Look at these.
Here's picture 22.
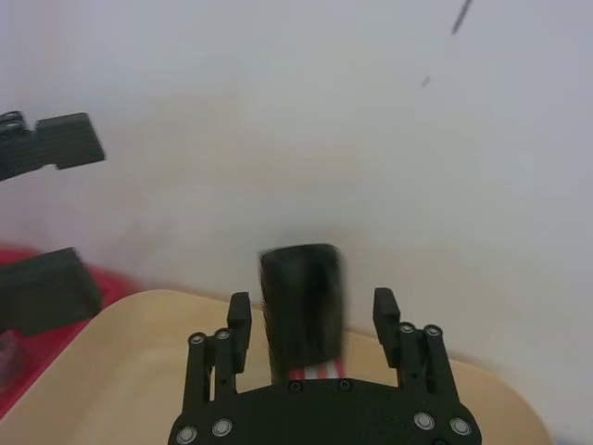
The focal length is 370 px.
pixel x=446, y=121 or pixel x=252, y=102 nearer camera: pixel x=446, y=121
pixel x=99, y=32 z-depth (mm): 214
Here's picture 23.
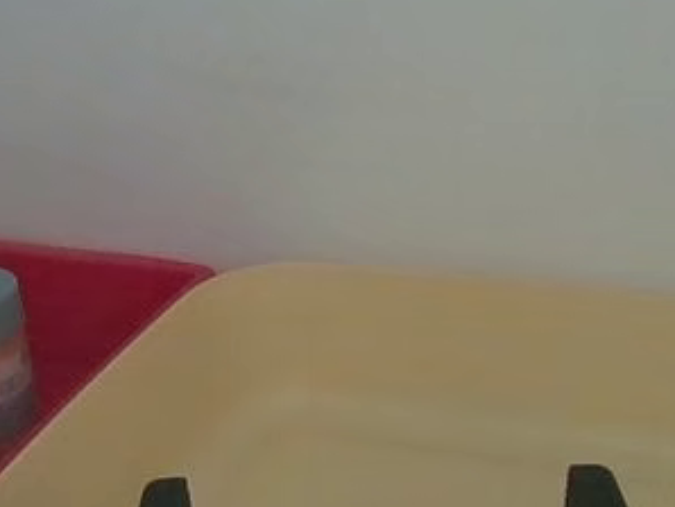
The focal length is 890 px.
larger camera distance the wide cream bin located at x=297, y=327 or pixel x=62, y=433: wide cream bin located at x=297, y=327
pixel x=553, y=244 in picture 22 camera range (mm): 201
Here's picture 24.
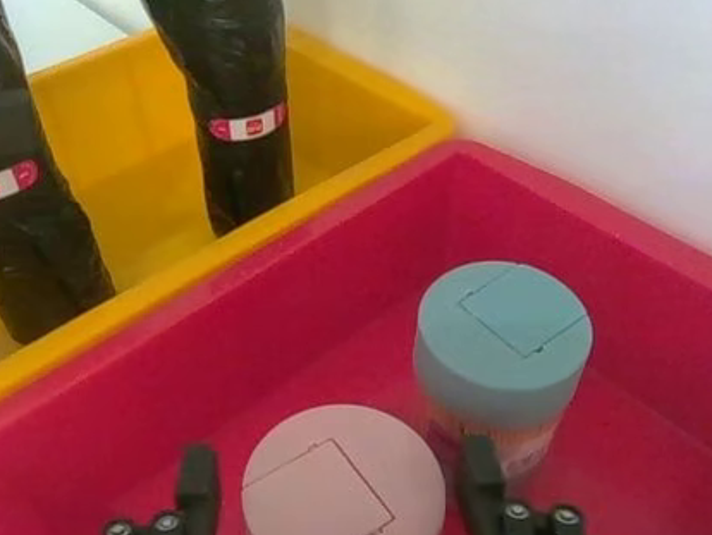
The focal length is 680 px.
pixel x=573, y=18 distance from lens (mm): 253
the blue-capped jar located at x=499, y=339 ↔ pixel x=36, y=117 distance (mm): 174
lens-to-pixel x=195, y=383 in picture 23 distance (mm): 406
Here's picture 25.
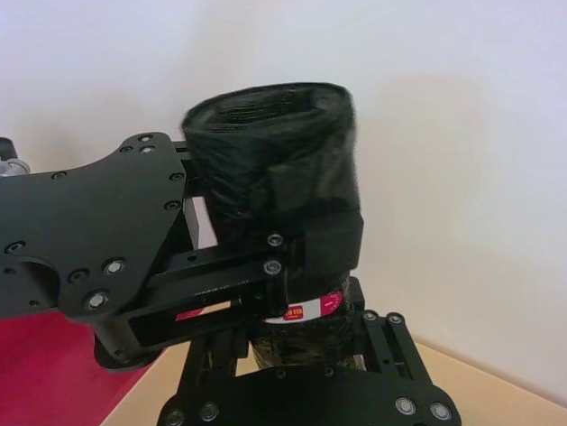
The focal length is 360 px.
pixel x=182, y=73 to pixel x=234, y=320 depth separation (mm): 186
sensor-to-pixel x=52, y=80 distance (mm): 374
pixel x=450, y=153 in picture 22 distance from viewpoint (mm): 187
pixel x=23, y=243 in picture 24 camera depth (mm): 247
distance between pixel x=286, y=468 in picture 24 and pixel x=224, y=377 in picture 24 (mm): 91
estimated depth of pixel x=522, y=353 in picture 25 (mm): 262
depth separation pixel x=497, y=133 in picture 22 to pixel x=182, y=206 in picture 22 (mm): 112
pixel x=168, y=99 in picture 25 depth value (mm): 311
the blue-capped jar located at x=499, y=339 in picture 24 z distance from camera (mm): 193
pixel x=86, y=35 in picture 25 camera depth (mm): 319
